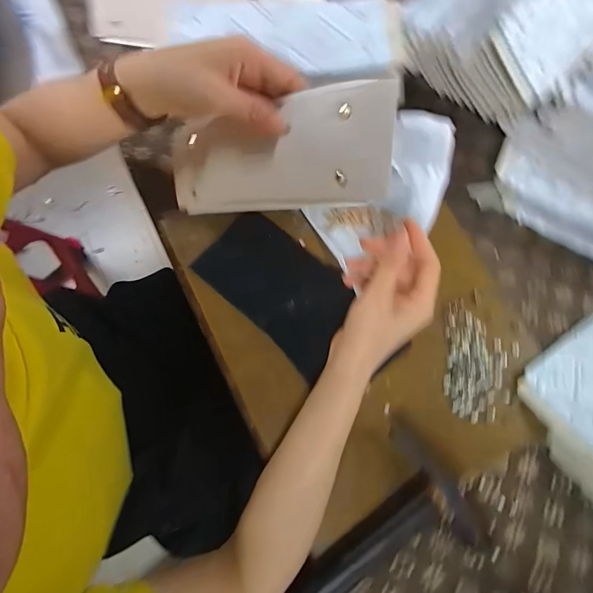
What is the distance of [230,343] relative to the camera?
405 mm

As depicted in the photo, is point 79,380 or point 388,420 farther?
point 388,420

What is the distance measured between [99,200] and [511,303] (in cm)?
130.5

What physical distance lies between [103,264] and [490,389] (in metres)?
1.210

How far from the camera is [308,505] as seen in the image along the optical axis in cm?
31.4

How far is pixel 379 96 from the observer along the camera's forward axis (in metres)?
0.243

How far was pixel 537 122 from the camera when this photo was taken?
0.397 metres

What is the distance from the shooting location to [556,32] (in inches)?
14.76

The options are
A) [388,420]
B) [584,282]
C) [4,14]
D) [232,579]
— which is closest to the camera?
[232,579]

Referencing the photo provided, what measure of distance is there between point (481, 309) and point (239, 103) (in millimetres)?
327

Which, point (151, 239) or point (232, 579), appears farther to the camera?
point (151, 239)

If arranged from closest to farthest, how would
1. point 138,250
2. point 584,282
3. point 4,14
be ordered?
point 584,282
point 138,250
point 4,14

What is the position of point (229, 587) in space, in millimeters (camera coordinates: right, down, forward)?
(-57, 248, 296)

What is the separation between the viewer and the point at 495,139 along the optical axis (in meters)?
0.436

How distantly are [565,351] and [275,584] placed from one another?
0.376 metres

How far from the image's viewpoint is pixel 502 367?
379mm

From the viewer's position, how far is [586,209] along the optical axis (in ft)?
1.241

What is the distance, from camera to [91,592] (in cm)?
24.0

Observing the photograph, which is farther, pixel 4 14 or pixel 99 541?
pixel 4 14

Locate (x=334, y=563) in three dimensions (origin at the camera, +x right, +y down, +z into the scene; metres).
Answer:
(0.036, 0.254, 0.330)

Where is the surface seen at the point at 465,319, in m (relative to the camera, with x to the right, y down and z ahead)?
(0.189, 0.026, 0.389)

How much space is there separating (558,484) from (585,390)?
103mm

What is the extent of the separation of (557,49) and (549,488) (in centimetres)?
46.9
